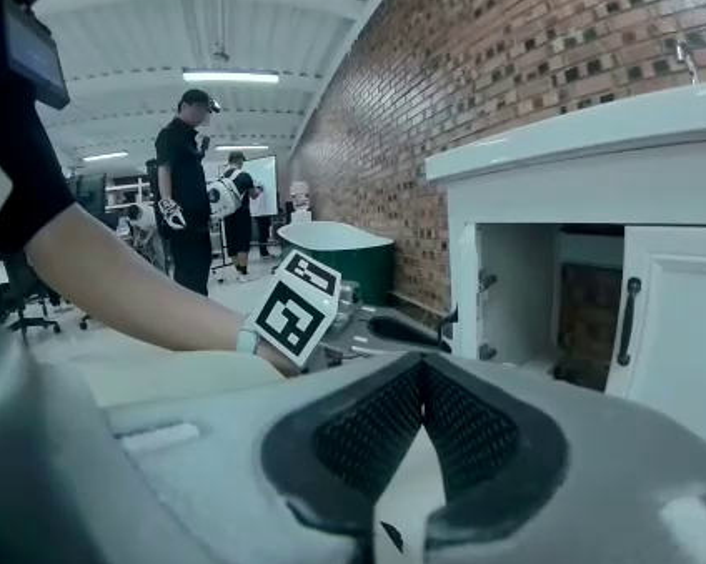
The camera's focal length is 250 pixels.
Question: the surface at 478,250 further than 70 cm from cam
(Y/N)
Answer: N

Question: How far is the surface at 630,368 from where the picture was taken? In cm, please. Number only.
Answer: 20.7

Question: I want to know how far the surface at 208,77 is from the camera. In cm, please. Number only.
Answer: 236.3

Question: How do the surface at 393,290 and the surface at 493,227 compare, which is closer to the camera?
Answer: surface at 493,227

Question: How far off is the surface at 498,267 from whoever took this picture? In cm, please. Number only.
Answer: 50.0

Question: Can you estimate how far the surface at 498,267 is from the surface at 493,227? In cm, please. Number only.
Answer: 9.5

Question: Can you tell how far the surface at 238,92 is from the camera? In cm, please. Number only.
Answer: 355.1

